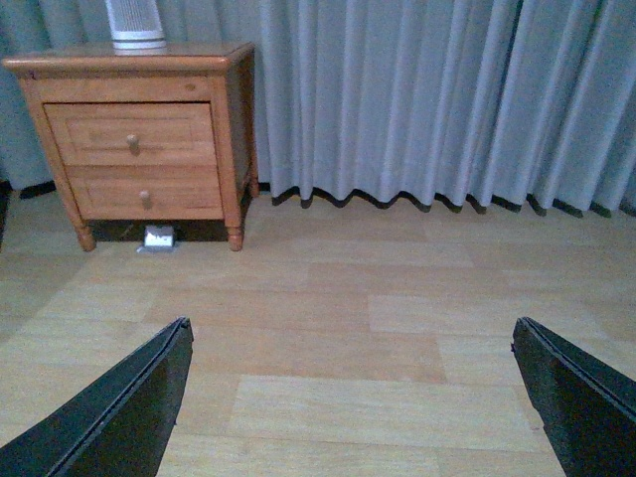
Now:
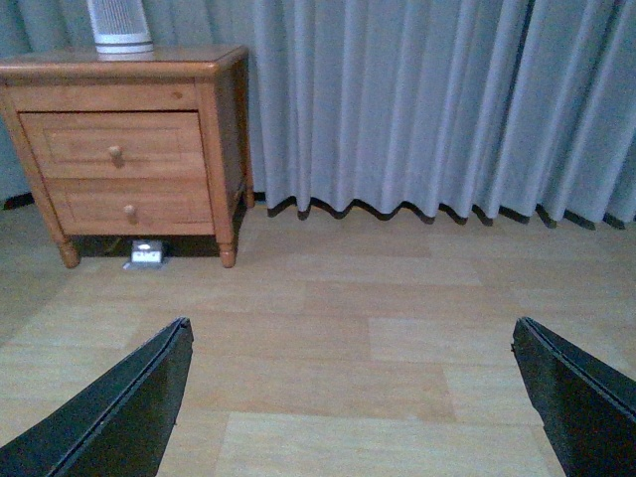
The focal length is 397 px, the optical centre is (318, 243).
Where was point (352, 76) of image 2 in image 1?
[352, 74]
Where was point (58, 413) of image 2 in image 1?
on the gripper
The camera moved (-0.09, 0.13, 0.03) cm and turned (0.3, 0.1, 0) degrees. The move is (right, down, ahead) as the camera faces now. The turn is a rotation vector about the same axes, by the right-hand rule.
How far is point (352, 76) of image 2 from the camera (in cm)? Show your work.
Same point in image 1: (352, 74)
Lens distortion: small
With the camera's turn undone = (352, 74) rotated by (-0.3, -0.1, 0) degrees = (351, 76)
Disparity in x = 351 − 352 = -1 px, too small to triangulate
Depth ≈ 108.1 cm
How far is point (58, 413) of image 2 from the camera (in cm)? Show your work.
Same point in image 1: it moves with the camera, so can't triangulate
Depth ≈ 6.5 cm
